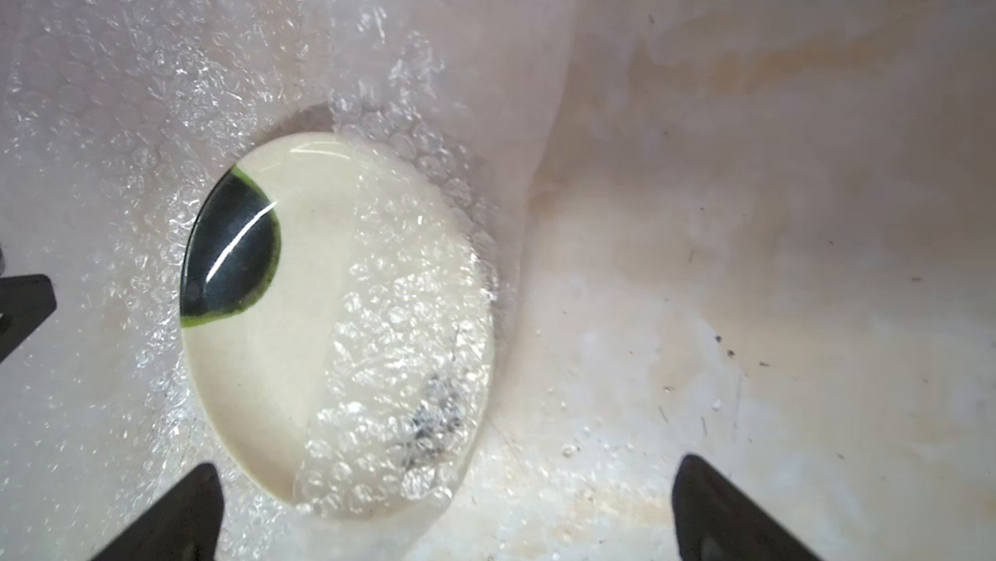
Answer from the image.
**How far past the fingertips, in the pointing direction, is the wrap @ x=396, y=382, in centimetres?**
Around 8.4 cm.

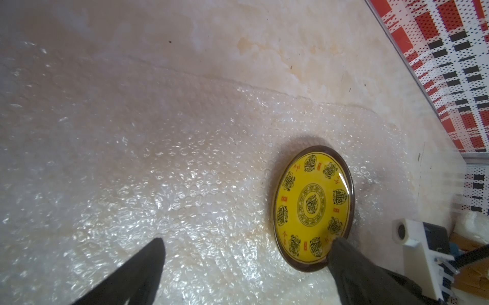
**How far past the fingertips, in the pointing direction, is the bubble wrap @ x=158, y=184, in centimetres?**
Around 6.2 cm.

